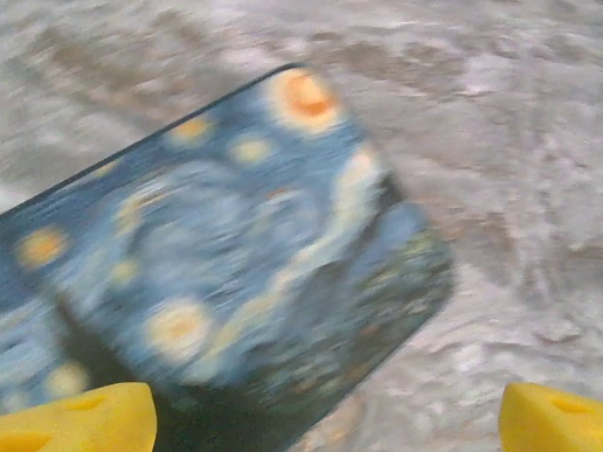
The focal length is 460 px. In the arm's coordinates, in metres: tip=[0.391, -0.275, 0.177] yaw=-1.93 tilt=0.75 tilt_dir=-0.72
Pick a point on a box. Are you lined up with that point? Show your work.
Box: at (209, 271)
Spot straight below the gripper: (255, 383)
Offset right in the picture ≈ -0.019 m
Offset up in the picture ≈ 0.041 m
Picture right, in the arm's axes = (cos(yaw), sin(yaw)) = (cos(-1.93), sin(-1.93)) = (-0.352, -0.936)
Picture up, in the arm's axes = (-sin(yaw), cos(yaw)) = (0.936, -0.352)
Move = offset right · picture right + offset up · picture up = -0.019 · (-0.352, -0.936) + 0.041 · (0.936, -0.352) = (0.045, 0.003) m
New position = tip + move = (0.391, -0.275) + (0.045, 0.003) = (0.436, -0.272) m
Length of the move = √(0.045² + 0.003²) = 0.045 m
Lined up (within 0.02 m)? 0.045 ≥ 0.02, so no
